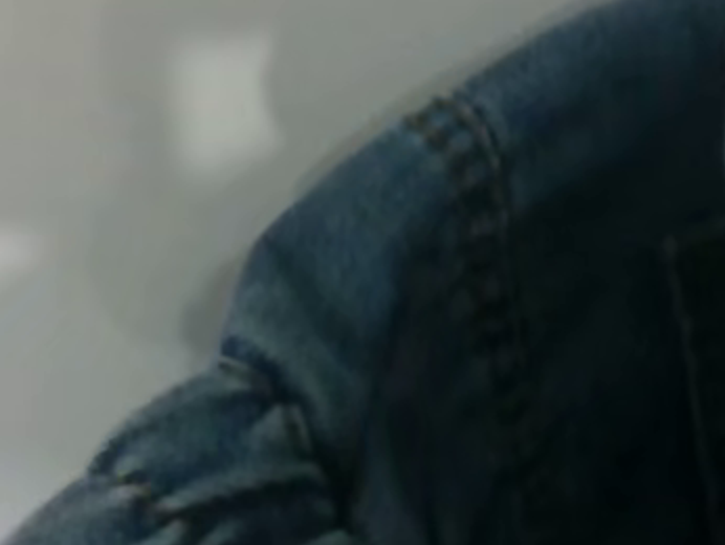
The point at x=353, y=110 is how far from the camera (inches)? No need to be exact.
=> It's 7 in away.
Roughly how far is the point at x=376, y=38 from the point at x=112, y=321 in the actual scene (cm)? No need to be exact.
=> Just about 5 cm.
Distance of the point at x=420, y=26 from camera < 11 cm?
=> no
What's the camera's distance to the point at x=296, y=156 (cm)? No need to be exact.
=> The camera is 18 cm from the point at x=296, y=156.
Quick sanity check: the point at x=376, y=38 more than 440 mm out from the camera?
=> no
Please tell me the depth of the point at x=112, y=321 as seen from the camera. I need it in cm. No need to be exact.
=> Depth: 18 cm.
